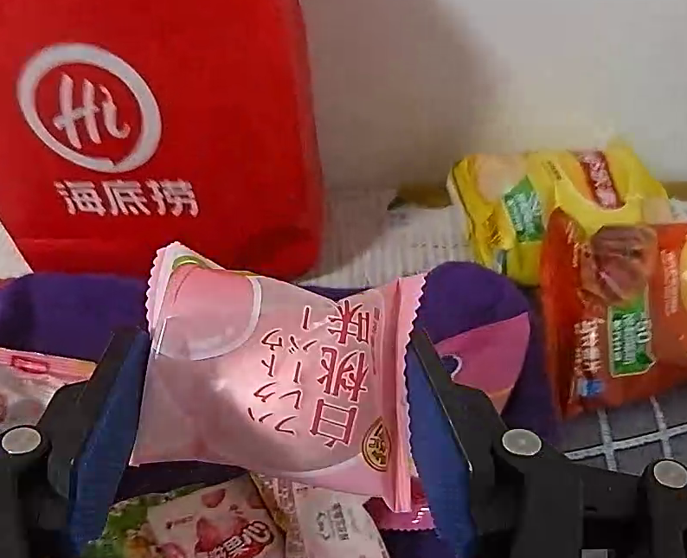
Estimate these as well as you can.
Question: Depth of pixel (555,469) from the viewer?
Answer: 0.076 m

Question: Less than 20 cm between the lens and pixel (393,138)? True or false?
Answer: false

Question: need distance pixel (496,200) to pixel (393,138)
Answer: 0.111 m

